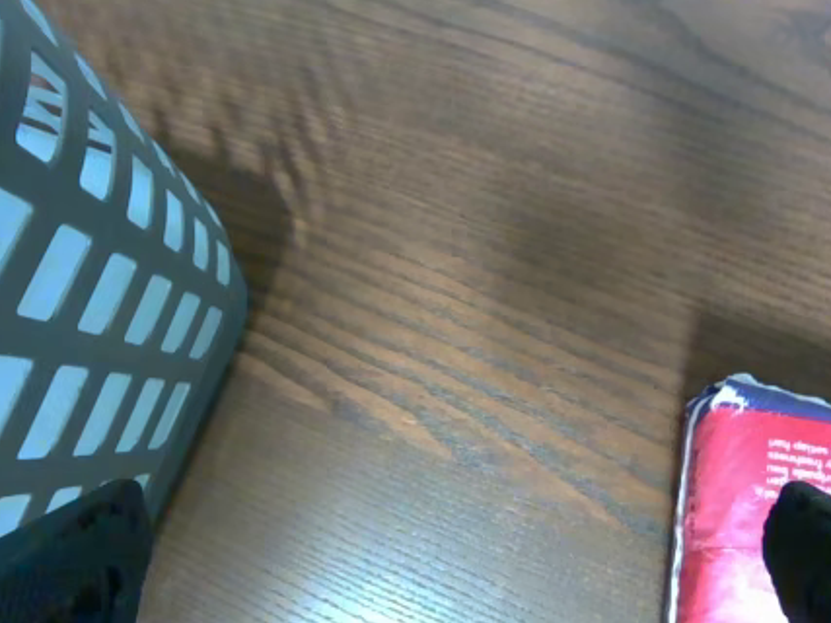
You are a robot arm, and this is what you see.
Side of the large grey plastic basket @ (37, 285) with respect to the end effector: left or right?
Answer:
Left.
Tell me the along-axis distance from the gripper's tips to the large grey plastic basket.
Answer:
2.6 inches.
Give the vertical distance between the gripper's pointing direction and the large grey plastic basket in the hand-mounted camera view.
Answer:
0.3 inches up.
